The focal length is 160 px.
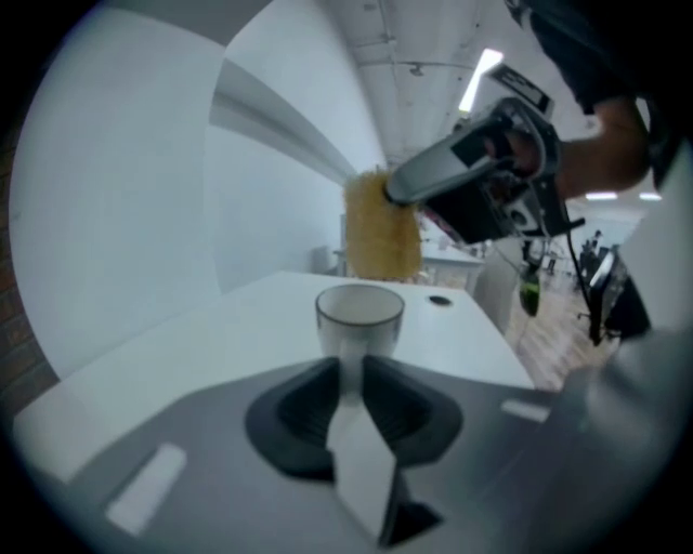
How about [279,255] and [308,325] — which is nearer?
[308,325]

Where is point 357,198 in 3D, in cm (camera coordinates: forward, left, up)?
(11.5, -0.7, 5.8)

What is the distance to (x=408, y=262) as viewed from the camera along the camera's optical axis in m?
0.115

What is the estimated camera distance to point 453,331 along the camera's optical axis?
22.8 cm

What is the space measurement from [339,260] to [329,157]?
806mm

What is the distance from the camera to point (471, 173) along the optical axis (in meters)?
0.077

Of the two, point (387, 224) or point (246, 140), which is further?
point (246, 140)

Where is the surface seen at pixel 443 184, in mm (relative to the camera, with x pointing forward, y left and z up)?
(88, -61, 59)

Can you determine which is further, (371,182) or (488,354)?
(488,354)

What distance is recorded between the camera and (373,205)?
0.363 ft

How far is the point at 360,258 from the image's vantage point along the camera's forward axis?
12.5cm

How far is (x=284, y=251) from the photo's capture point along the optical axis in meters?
0.834

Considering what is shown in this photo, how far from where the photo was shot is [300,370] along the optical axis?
8.7 cm

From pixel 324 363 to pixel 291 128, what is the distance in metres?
1.045

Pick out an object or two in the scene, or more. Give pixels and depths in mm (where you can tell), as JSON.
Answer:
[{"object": "cup", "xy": [360, 322]}, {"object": "scrubber", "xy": [379, 227], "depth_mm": 113}]

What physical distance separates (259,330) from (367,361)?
0.216m

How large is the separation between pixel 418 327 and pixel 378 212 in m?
0.208

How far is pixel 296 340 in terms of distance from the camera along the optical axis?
22.5 centimetres
